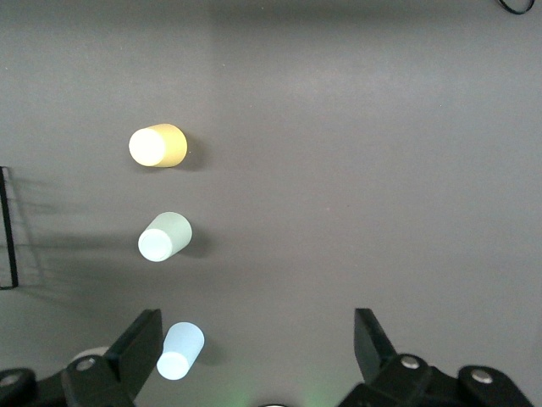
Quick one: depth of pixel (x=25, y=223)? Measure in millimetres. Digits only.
614
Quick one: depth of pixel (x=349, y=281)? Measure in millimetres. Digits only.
628
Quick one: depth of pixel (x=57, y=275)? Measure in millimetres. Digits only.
636
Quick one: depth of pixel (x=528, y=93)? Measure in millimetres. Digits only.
549
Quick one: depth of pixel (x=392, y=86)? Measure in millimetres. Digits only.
551
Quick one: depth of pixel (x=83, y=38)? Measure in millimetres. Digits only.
544
